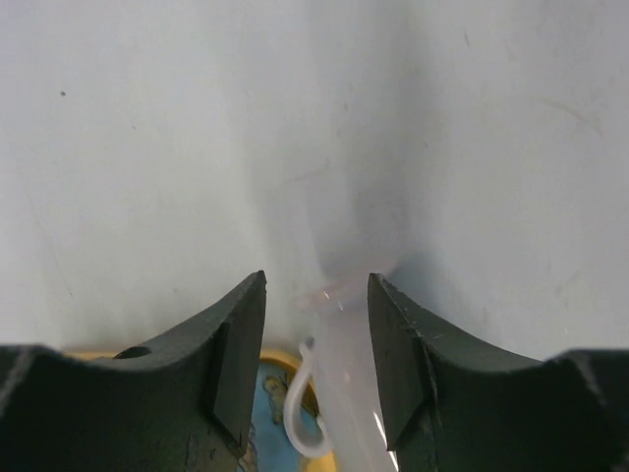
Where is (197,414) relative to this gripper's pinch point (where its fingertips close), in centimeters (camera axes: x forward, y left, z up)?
(-8.0, 2.1, -1.5)

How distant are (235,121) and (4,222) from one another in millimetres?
297

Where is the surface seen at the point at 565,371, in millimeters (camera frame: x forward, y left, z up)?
(36, -23, -12)

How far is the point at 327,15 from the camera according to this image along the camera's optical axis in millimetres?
221

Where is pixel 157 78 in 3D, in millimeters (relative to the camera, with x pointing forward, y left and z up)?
(276, 117, 116)

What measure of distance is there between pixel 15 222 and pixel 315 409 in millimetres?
348

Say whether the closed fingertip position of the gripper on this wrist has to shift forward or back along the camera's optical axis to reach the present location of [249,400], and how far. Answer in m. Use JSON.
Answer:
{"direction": "back", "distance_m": 0.032}

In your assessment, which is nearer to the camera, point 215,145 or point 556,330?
point 556,330

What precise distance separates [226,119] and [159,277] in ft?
0.46

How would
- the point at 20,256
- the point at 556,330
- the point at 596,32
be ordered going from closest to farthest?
the point at 596,32, the point at 556,330, the point at 20,256

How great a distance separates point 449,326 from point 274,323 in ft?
0.63

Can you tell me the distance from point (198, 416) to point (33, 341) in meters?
0.44

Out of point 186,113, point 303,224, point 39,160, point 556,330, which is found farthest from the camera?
point 39,160

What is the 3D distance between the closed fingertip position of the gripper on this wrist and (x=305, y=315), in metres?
0.12

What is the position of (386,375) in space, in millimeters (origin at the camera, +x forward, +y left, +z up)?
(108, -19, -39)

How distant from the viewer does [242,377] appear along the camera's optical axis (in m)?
0.11

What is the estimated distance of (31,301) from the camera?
38.9 cm

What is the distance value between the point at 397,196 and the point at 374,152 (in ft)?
0.09

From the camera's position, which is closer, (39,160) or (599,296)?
(599,296)

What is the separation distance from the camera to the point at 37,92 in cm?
33.0

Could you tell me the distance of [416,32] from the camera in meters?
0.20

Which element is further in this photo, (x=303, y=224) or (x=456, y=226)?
(x=303, y=224)

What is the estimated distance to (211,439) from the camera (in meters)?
0.08

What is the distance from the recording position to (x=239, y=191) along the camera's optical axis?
0.27 meters

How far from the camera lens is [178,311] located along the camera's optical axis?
0.31 m

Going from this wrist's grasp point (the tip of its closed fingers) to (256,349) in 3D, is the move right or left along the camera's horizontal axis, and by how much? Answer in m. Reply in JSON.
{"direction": "left", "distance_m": 0.020}

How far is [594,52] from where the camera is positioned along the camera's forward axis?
175mm
